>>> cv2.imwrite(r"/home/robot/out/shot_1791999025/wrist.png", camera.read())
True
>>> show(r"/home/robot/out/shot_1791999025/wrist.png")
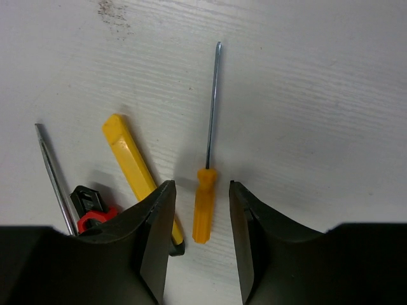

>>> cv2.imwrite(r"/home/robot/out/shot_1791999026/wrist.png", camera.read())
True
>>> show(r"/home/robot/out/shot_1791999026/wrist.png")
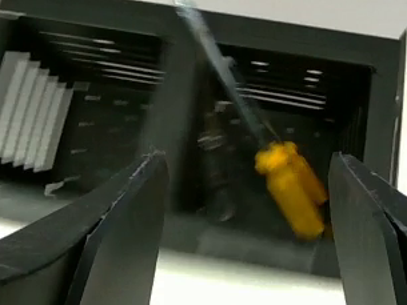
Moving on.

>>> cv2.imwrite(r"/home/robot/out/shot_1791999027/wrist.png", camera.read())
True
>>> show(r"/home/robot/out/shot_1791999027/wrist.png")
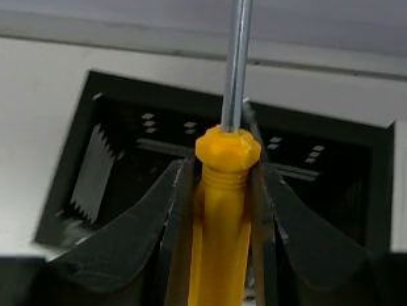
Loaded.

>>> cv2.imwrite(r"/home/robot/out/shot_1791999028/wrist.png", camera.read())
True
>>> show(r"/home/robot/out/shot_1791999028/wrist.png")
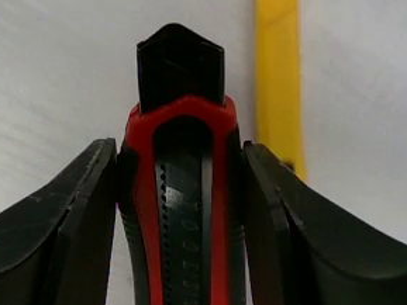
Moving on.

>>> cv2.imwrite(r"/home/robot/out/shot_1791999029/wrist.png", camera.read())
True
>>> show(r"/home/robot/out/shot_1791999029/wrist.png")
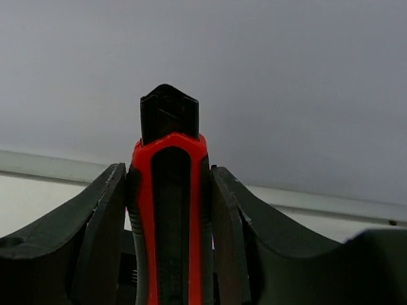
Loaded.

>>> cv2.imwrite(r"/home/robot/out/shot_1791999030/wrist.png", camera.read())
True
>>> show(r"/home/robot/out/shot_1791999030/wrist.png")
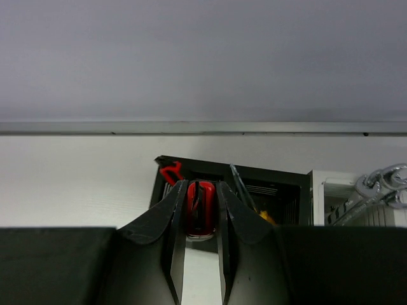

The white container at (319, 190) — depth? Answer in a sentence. The picture puts the white container at (319, 190) at a depth of 30 centimeters.
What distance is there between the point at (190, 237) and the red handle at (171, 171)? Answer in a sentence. From the point at (190, 237) to the red handle at (171, 171) it is 19 centimeters.
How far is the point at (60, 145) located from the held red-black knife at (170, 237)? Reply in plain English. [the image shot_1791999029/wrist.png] Straight-line distance, the point at (60, 145) to the held red-black knife at (170, 237): 31 centimeters.
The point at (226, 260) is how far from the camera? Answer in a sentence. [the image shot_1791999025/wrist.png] As far as I can tell, the point at (226, 260) is 17 centimeters from the camera.
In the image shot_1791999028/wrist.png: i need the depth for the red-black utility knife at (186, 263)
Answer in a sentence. The red-black utility knife at (186, 263) is at a depth of 15 centimeters.
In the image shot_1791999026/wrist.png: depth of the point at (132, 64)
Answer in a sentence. As far as I can tell, the point at (132, 64) is 30 centimeters from the camera.
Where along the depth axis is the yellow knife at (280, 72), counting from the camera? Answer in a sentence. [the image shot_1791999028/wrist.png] Along the camera's viewing axis, the yellow knife at (280, 72) is 18 centimeters out.
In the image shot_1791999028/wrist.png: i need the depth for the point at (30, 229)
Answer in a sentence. Measured from the camera, the point at (30, 229) is 9 centimeters away.
